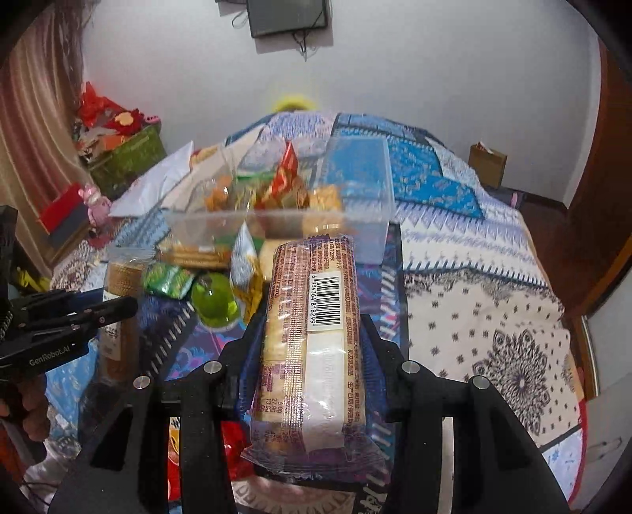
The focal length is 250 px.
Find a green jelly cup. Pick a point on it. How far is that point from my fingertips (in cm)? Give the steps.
Where the fingertips would meet: pixel (310, 329), depth ≈ 12.9 cm
Green jelly cup: pixel (214, 300), depth ≈ 20.8 cm
Forward = object depth - fingertip depth = 20.8 - 12.9 = 7.9 cm
Right of the fingertips ≈ -8.6 cm
Down from the fingertips ≈ -0.2 cm
Total distance = sqrt(forward^2 + right^2 + down^2) = sqrt(7.9^2 + (-8.6)^2 + (-0.2)^2) = 11.7 cm
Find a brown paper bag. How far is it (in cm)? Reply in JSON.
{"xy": [488, 163], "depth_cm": 89.3}
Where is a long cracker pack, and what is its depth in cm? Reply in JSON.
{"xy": [312, 317], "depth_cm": 10.2}
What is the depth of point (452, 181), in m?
0.342
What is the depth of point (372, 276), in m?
0.238
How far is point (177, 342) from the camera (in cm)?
20.4
